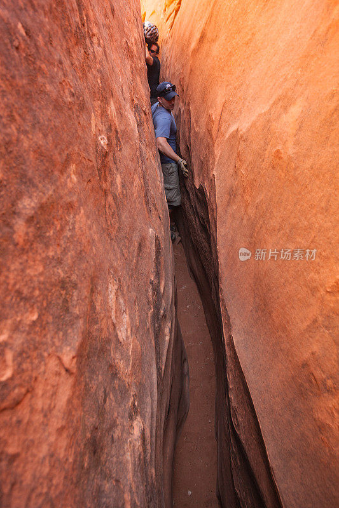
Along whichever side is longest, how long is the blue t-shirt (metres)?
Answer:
0.6 m
